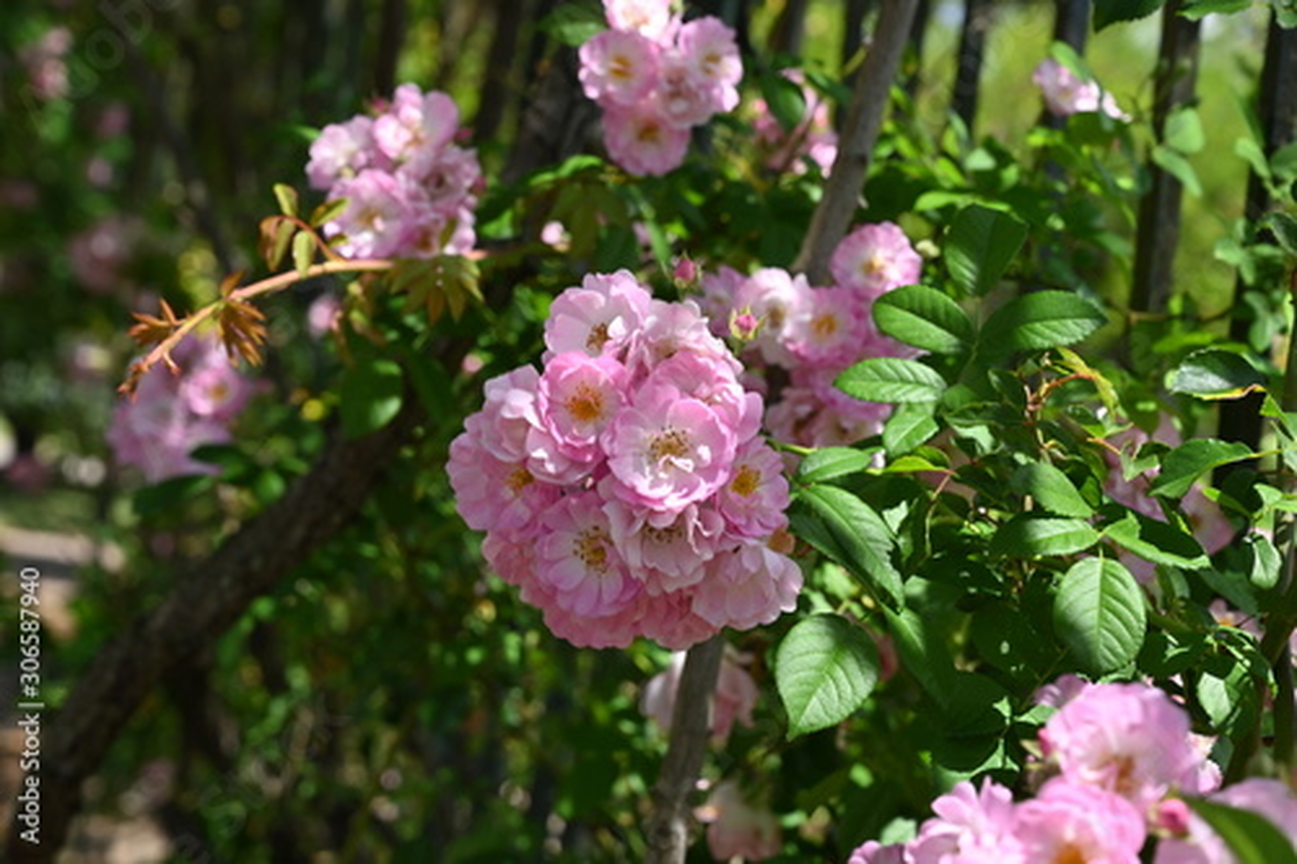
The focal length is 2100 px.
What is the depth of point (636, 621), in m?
0.711
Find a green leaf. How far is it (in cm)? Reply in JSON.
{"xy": [1038, 323], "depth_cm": 73.1}
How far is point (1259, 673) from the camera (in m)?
0.697
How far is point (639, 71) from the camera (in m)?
0.890
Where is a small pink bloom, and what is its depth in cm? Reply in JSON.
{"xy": [875, 260], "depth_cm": 86.3}
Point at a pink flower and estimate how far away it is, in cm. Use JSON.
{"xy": [1124, 743], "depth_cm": 59.7}
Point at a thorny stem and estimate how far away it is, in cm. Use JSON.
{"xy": [245, 297], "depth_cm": 83.8}
